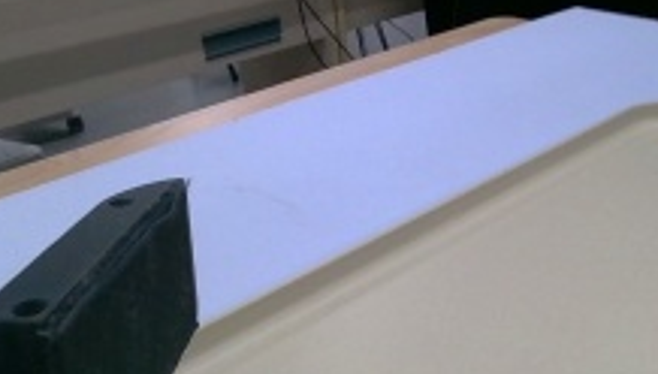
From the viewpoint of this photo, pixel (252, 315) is 10.2 in away.
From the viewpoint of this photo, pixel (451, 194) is 13.5 in away.
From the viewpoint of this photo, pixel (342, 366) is 9.3 in away.
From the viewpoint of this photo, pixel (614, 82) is 18.1 in away.
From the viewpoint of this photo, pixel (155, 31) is 58.8 in away.
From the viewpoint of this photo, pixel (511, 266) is 10.9 in away.
